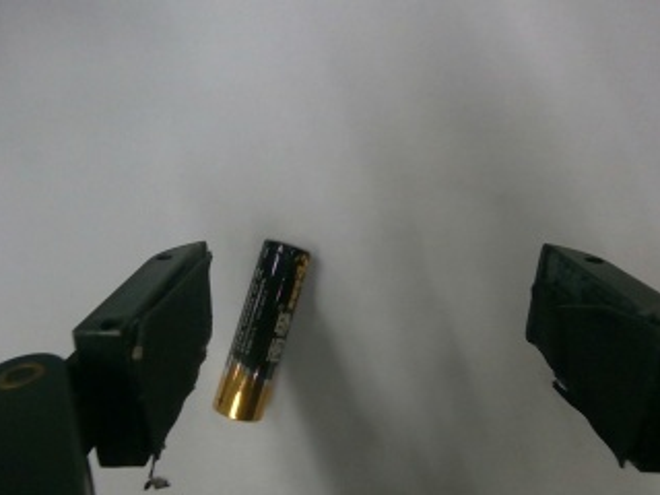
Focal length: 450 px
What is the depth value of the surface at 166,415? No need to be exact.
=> 0.07 metres.
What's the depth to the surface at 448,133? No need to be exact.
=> 0.14 metres.
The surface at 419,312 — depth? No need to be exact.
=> 0.14 metres.
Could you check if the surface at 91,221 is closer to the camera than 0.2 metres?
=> Yes.
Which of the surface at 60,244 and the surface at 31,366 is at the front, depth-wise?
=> The surface at 31,366.
